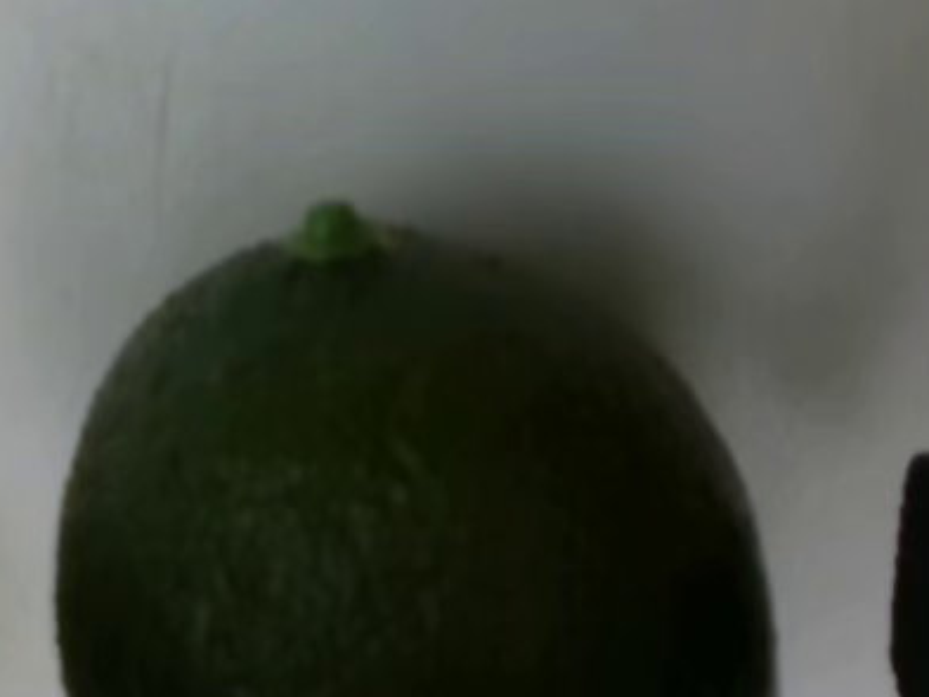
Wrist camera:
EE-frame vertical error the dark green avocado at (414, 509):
Up by 1.7 cm.
